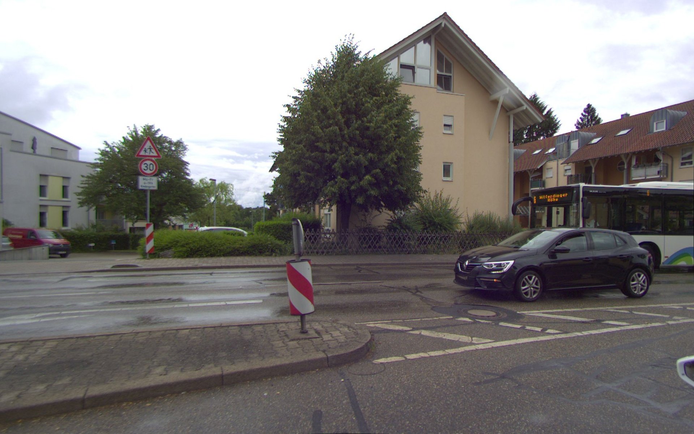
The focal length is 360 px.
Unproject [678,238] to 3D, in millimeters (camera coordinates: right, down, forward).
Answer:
(11039, 605, 11929)

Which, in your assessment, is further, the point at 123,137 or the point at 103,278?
the point at 123,137

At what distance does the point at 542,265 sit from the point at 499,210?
17610 mm

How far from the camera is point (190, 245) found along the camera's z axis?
1298 cm

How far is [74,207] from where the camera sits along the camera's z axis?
36.5 metres

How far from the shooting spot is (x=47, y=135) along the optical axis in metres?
36.2

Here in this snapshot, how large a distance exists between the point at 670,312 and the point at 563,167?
41.0 metres

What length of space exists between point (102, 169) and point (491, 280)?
34712mm

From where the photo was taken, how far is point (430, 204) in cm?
1763

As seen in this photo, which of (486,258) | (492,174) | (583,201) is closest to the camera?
(486,258)

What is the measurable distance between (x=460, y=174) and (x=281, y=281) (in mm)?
12922

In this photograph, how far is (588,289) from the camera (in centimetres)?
795

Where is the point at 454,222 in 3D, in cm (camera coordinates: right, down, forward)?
(538, 14, 1830)

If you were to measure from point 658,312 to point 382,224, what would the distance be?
11686mm

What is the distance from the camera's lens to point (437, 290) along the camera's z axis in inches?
703

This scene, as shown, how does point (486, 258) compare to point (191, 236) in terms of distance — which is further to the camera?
point (191, 236)

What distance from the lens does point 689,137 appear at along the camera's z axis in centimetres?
2848

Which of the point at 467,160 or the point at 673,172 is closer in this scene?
the point at 467,160

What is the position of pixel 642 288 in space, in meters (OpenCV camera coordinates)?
(6.20, 1.40, 7.55)

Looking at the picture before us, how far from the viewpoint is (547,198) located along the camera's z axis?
13.1 metres

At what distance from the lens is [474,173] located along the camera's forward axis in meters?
23.2

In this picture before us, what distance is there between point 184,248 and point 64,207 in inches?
1271

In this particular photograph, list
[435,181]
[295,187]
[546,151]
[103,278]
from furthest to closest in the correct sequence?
[546,151], [435,181], [295,187], [103,278]
